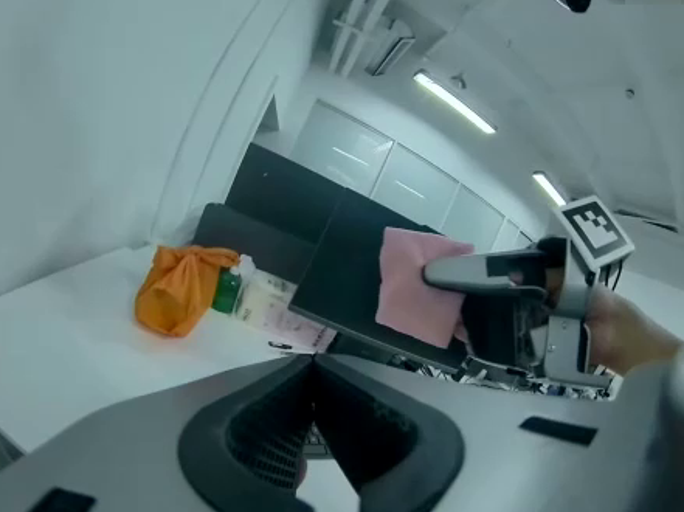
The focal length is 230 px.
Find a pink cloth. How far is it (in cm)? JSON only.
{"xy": [413, 309], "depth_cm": 21.8}
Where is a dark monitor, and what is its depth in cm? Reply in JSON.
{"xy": [337, 292], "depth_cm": 55.2}
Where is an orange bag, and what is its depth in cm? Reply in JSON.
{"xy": [176, 295], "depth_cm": 42.2}
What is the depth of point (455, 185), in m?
3.13
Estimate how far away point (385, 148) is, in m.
2.95
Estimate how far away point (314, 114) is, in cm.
278.1
